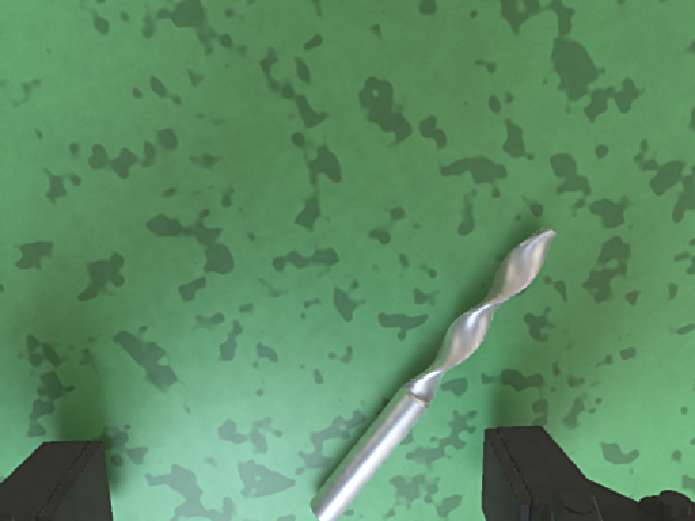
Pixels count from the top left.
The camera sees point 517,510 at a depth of 10 centimeters.
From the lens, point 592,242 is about 12 centimeters away.
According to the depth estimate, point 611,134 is 11 centimeters from the camera.
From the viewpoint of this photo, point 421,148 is 11 centimeters away.
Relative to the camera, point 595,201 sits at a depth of 12 centimeters.
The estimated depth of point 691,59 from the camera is 11 centimeters.
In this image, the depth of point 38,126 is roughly 11 centimeters.
